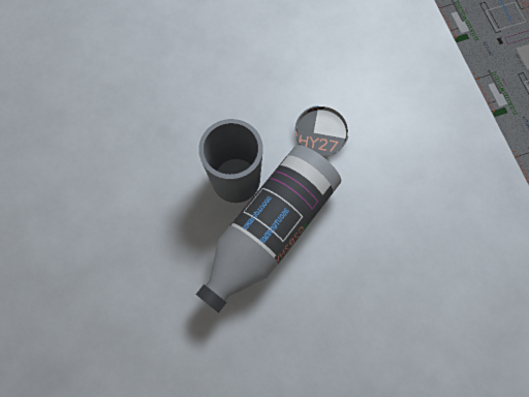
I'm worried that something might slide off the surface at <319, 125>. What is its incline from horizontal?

0 deg

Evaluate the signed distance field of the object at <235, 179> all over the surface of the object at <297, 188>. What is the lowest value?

0.006 m

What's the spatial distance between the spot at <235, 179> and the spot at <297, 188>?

0.067 m

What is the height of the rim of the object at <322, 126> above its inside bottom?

0.007 m

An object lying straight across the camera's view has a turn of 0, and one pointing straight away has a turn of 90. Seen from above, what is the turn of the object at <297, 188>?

52 deg

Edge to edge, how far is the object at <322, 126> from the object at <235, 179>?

0.055 m

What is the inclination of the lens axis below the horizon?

74 deg

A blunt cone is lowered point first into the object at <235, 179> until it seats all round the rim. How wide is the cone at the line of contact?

0.053 m

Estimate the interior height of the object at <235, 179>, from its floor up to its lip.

0.090 m

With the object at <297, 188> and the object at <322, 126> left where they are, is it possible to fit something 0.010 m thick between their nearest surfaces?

yes

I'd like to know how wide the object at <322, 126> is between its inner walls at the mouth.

0.060 m

